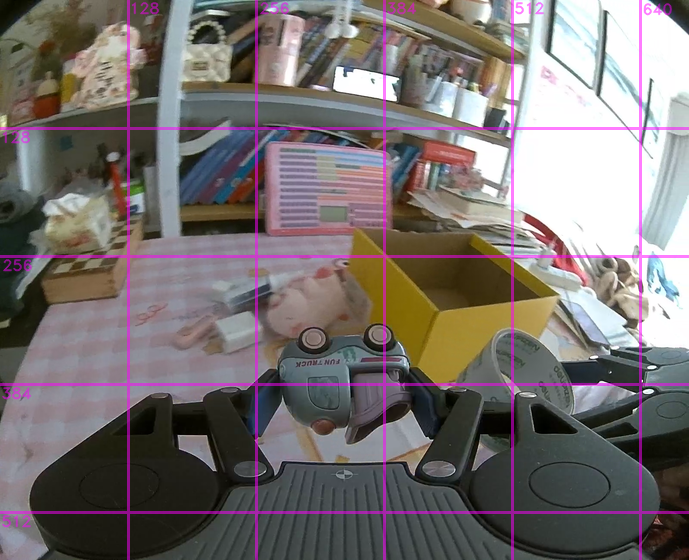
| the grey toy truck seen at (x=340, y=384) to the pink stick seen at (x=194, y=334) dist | 313 mm |
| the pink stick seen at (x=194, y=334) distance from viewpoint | 373 mm |
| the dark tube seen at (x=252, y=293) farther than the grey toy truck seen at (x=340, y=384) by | 299 mm |
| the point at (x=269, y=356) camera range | 383 mm |
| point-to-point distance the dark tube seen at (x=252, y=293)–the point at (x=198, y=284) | 134 mm |
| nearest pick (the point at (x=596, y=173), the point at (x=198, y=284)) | The point at (x=198, y=284) |
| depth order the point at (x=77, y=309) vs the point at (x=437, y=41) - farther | The point at (x=437, y=41) |
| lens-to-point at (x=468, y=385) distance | 194 mm |
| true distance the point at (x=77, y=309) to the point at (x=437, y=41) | 1046 mm |
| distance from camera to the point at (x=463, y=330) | 333 mm |
